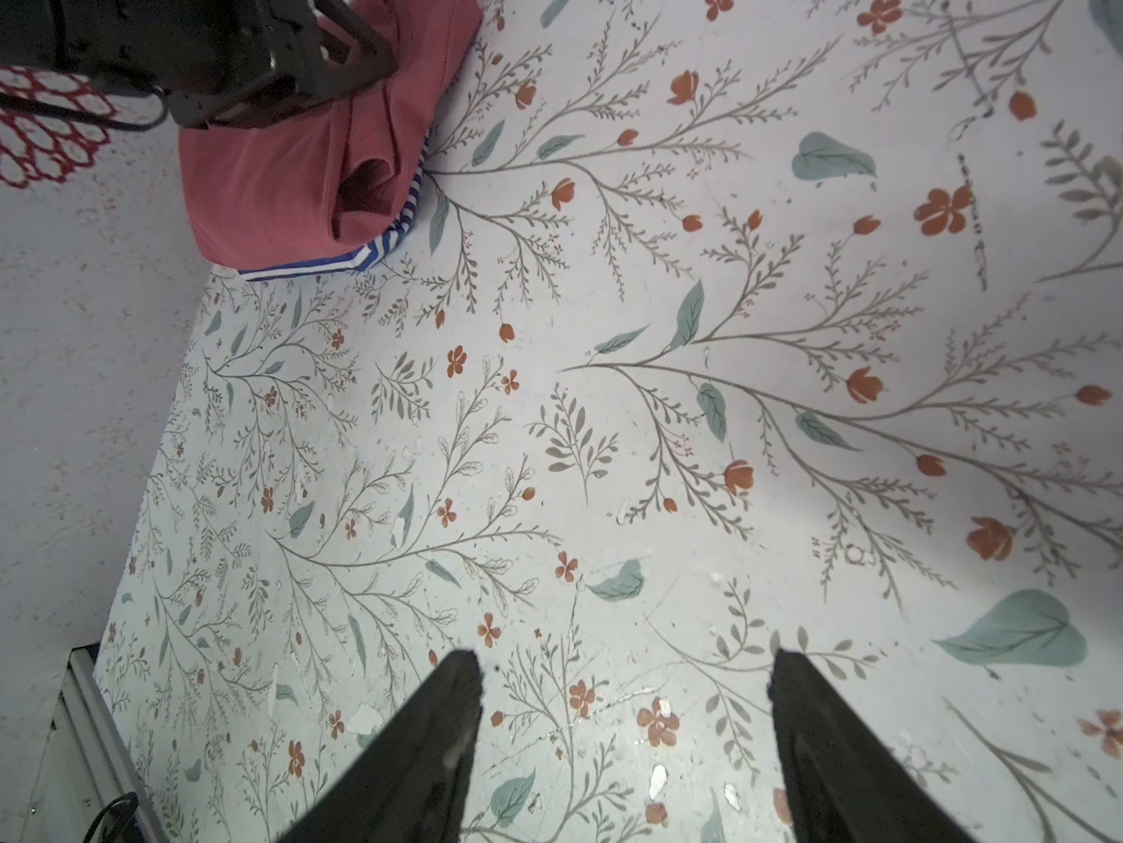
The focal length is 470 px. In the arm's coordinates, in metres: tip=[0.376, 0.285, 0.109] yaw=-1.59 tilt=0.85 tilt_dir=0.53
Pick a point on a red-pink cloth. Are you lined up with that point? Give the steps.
Red-pink cloth: pixel (277, 206)
Spot straight below the gripper: (749, 611)
Error right in the image ≈ -0.238 m
Error up in the image ≈ 0.195 m
Image right, in the arm's axes = (cos(yaw), sin(yaw)) = (cos(-1.59), sin(-1.59)) = (-0.019, -1.000)
Image up, in the arm's axes = (-sin(yaw), cos(yaw)) = (1.000, -0.019)
Move = error right × image right + error up × image up = -0.238 × (-0.019, -1.000) + 0.195 × (1.000, -0.019) = (0.200, 0.234) m
Goal = tip + move = (0.376, 0.285) + (0.200, 0.234) = (0.576, 0.519) m
Distance to move = √(0.200² + 0.234²) = 0.308 m
Lined up (within 0.02 m)? 0.308 ≥ 0.02, so no
